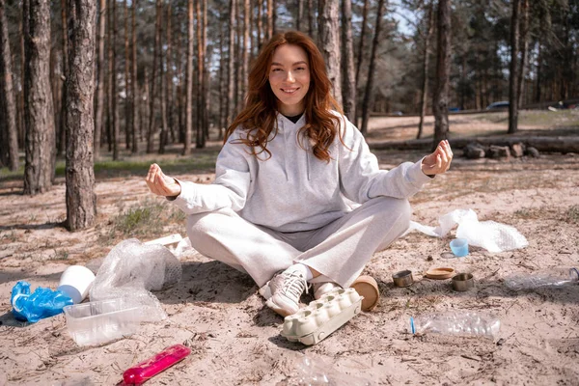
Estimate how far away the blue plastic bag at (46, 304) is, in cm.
280.5
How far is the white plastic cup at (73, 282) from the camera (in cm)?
301.2
